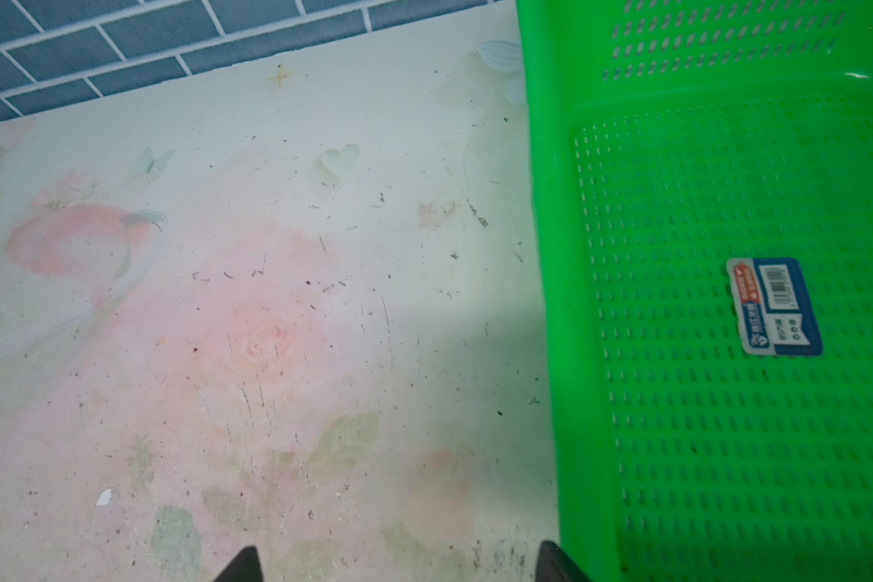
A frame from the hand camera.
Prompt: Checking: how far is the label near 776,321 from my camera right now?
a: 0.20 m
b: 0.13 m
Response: a

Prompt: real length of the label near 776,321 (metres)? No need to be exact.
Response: 0.05 m

